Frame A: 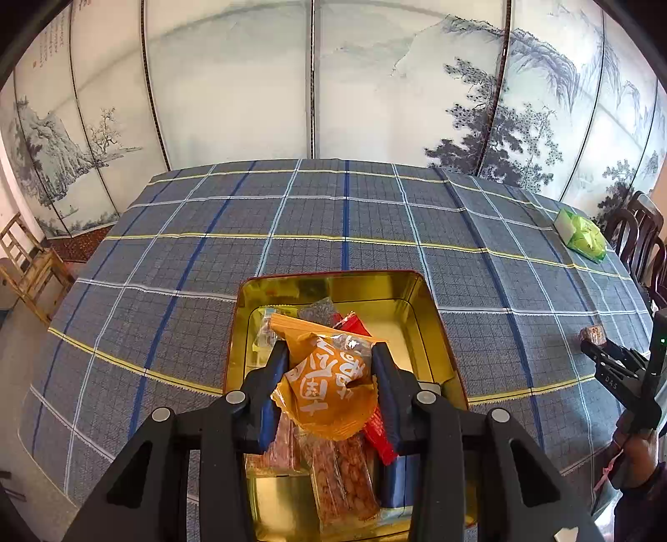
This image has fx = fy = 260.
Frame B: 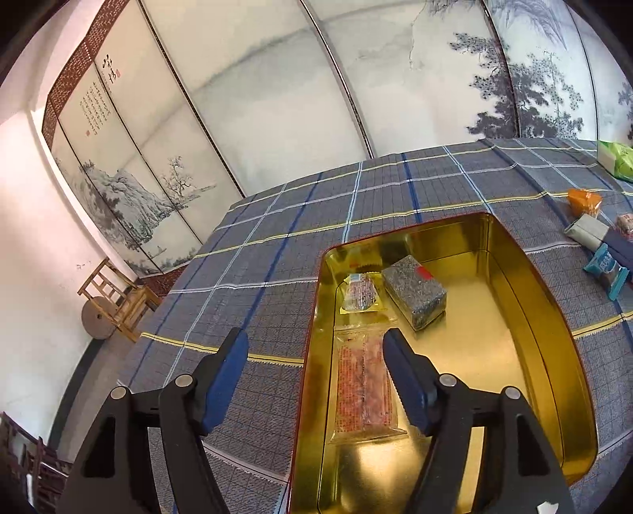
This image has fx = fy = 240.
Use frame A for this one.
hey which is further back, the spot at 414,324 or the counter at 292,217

counter at 292,217

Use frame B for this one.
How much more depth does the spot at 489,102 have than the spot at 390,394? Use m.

0.278

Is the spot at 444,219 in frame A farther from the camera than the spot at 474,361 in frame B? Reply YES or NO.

YES

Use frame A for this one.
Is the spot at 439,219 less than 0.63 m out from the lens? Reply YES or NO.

YES

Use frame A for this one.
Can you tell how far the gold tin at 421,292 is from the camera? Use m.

0.232

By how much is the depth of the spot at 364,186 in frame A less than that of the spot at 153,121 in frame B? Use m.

0.260

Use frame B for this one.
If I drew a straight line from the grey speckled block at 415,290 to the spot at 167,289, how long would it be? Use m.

1.839

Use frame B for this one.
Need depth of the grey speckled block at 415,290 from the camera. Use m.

0.183

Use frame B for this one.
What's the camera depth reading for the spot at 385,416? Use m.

0.129

